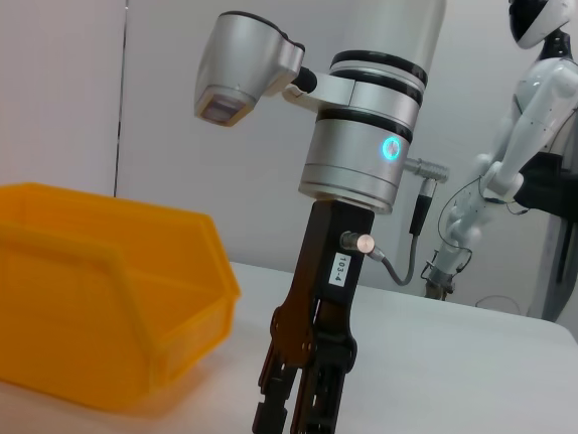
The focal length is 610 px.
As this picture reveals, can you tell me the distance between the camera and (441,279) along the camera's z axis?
2.022 meters

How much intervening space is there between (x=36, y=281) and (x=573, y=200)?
71.37 inches

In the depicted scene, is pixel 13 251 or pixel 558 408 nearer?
pixel 13 251

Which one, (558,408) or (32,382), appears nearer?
(32,382)

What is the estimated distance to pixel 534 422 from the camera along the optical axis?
484 millimetres

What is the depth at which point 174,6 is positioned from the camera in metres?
0.823

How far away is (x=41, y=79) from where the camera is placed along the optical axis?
2.193 ft

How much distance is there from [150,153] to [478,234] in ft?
4.373

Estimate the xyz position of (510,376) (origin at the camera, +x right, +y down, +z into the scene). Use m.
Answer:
(0.200, 0.145, 0.568)

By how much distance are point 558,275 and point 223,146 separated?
4.696ft

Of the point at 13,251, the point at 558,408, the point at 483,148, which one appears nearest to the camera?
the point at 13,251

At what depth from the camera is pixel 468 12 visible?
2.186 meters

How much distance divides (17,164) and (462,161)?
186.5 cm

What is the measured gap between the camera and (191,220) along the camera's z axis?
50.2cm

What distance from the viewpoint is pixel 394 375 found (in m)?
0.536

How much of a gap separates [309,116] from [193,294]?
38.3cm

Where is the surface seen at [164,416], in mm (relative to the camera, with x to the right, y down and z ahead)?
(-85, 137, 422)

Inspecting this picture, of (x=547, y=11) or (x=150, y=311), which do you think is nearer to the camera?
(x=150, y=311)

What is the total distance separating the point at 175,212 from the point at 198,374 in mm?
132

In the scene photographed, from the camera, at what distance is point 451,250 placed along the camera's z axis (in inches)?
78.13

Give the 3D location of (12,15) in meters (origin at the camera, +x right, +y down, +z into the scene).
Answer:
(-0.274, -0.200, 0.606)

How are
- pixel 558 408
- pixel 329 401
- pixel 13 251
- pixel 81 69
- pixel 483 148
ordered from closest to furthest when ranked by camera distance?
pixel 329 401
pixel 13 251
pixel 558 408
pixel 81 69
pixel 483 148

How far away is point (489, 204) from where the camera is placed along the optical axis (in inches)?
73.85
